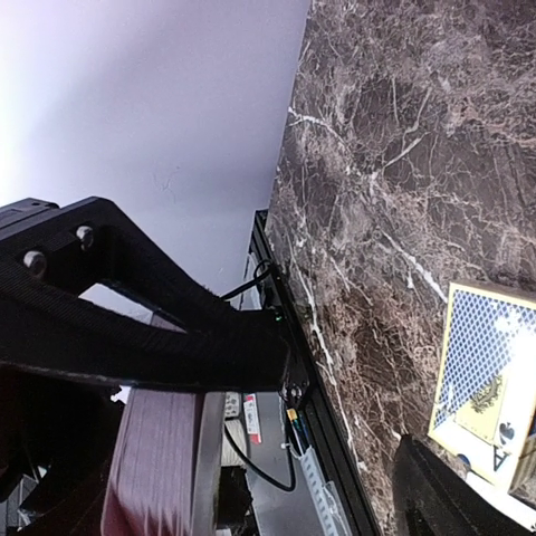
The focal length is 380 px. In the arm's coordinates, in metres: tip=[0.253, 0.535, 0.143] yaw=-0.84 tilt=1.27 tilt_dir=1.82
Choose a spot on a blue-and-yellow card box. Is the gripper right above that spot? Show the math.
Blue-and-yellow card box: at (505, 345)
Spot straight below the gripper: (530, 392)
Gap right in the picture ≈ -0.016 m
Gap up in the picture ≈ 0.018 m
Picture right, in the arm's axes = (cos(yaw), sin(yaw)) = (cos(-0.84), sin(-0.84)) = (0.667, -0.745)
Picture up, in the arm's axes = (-sin(yaw), cos(yaw)) = (0.745, 0.667)
Move = gap right * picture right + gap up * picture up = -0.016 * (0.667, -0.745) + 0.018 * (0.745, 0.667) = (0.003, 0.024) m
Target = tip + move = (0.253, 0.535) + (0.003, 0.024) = (0.256, 0.559) m
Distance to move = sqrt(0.003^2 + 0.024^2) = 0.024 m
Lined up (within 0.02 m)? 0.024 >= 0.02, so no
